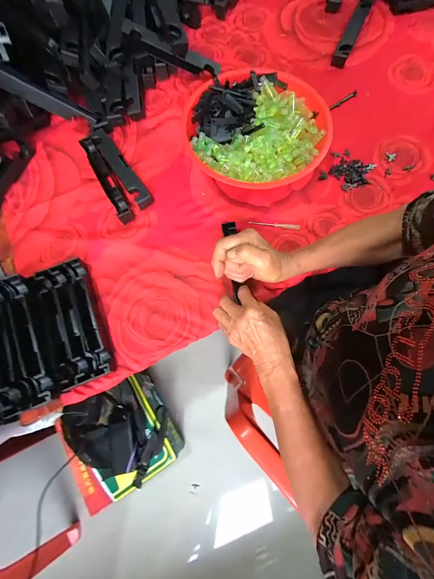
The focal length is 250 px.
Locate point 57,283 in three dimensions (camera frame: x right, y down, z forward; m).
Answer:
(-0.259, -0.010, 0.422)

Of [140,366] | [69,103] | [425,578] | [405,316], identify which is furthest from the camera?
[69,103]

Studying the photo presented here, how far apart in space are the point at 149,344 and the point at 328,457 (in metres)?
0.283

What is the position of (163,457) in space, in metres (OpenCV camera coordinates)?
(-0.154, 0.482, 0.747)

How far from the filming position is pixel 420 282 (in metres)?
0.235

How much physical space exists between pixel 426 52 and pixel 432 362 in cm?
75.2

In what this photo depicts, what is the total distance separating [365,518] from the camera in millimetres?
225

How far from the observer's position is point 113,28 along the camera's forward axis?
531mm

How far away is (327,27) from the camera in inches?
22.80

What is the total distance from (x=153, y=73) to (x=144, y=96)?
0.184 ft

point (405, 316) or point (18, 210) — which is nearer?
point (405, 316)

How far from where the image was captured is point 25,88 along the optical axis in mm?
455

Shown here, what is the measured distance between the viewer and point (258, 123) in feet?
1.412

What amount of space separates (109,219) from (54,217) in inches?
4.07

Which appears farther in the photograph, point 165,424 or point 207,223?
point 165,424

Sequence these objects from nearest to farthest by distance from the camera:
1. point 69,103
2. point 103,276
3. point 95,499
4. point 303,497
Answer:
1. point 303,497
2. point 103,276
3. point 69,103
4. point 95,499

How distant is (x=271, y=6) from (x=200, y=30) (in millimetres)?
196

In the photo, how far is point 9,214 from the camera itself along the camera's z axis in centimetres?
50.2

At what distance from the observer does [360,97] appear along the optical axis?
0.521m

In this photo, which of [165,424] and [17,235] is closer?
[17,235]

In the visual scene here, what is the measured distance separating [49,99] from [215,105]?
0.314 m

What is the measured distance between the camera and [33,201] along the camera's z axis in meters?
0.511

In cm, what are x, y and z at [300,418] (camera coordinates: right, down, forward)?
(9.9, 15.3, 30.1)
